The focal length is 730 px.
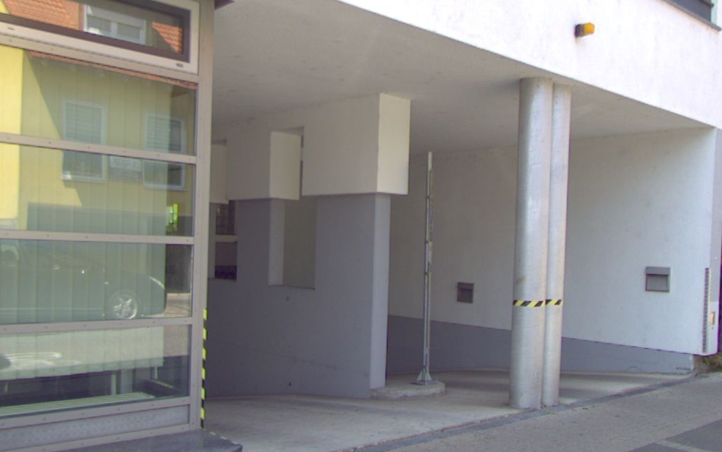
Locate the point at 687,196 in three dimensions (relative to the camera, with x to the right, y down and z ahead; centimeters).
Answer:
(408, -34, 952)

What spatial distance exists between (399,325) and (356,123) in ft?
18.6

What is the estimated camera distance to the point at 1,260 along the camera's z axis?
4.18 meters

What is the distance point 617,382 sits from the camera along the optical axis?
27.8 feet

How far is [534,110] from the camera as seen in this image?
6945 millimetres

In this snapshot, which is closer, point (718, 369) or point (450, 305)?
point (718, 369)

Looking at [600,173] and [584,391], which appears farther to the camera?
[600,173]

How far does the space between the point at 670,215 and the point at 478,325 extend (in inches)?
132

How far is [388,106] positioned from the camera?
788cm

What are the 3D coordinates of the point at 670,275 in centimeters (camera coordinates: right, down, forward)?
(406, 64, 995)

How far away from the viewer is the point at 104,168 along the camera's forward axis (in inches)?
182

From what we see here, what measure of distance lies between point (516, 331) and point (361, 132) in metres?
2.64

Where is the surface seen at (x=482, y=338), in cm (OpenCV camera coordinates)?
(192, 173, 1165)

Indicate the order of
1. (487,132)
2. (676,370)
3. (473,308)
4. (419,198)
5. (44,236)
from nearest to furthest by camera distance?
(44,236) → (676,370) → (487,132) → (473,308) → (419,198)

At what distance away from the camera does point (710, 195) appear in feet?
30.7

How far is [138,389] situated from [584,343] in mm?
7015

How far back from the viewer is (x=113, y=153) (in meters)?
4.55

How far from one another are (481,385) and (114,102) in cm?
544

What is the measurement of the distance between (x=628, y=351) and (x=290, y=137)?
5.27m

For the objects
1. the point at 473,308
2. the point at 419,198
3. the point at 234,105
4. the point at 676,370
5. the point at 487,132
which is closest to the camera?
the point at 234,105

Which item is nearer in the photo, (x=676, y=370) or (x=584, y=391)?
(x=584, y=391)

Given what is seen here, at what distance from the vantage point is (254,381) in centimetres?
946

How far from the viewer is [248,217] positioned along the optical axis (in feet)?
31.7
